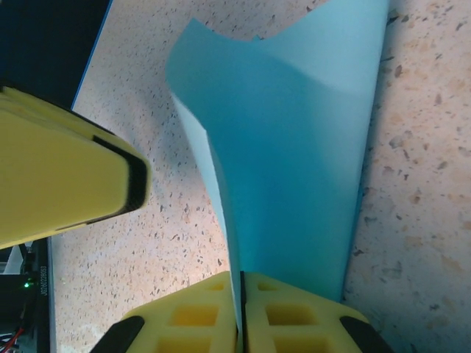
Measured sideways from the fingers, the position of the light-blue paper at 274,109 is 13 millimeters to the right.
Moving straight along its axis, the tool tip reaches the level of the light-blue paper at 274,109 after 46 millimeters.
